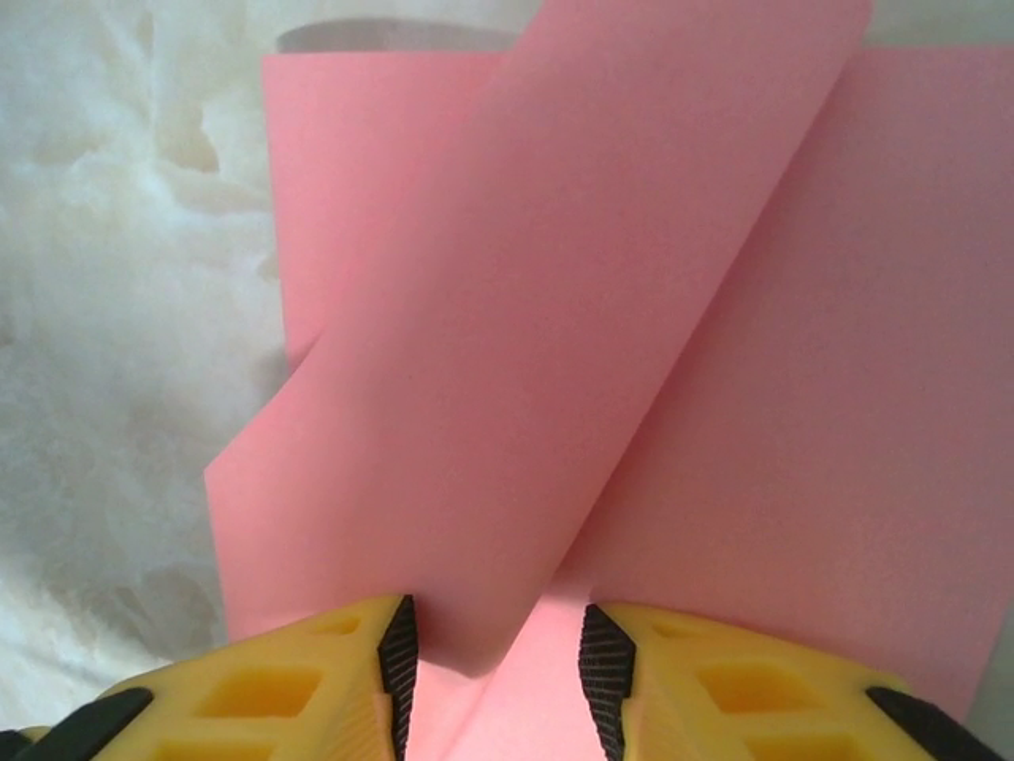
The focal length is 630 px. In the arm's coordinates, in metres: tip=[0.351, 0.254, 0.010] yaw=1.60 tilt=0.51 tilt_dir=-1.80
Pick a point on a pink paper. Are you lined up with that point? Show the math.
Pink paper: pixel (434, 455)
Where the gripper would land: (511, 622)
Error right in the image ≈ -0.010 m
Error up in the image ≈ 0.026 m
Image right, in the arm's axes = (cos(yaw), sin(yaw)) = (cos(1.60), sin(1.60)) = (-0.029, 1.000)
Image up, in the arm's axes = (-sin(yaw), cos(yaw)) = (-1.000, -0.029)
Move = error right · image right + error up · image up = -0.010 · (-0.029, 1.000) + 0.026 · (-1.000, -0.029) = (-0.026, -0.011) m
New position = tip + move = (0.351, 0.254) + (-0.026, -0.011) = (0.325, 0.243) m
Length of the move = √((-0.026)² + (-0.011)²) = 0.028 m
Lined up (within 0.02 m)? 0.028 ≥ 0.02, so no
